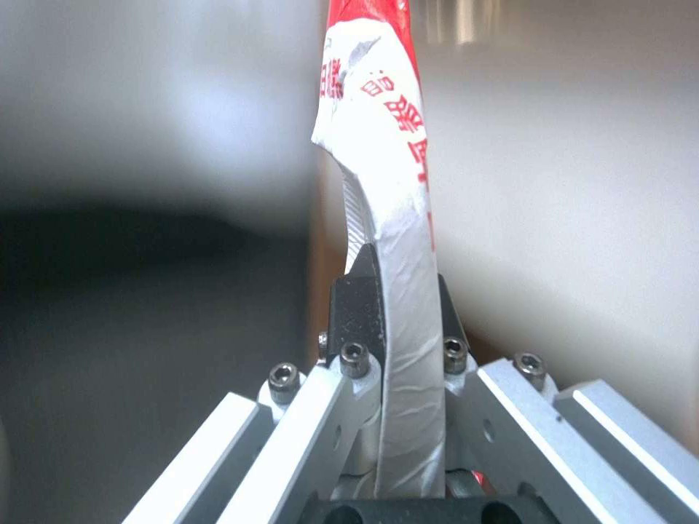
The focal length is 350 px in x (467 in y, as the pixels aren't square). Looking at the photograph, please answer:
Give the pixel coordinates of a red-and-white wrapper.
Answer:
[385,167]

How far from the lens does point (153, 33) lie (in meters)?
0.335

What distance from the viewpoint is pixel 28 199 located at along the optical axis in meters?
0.311
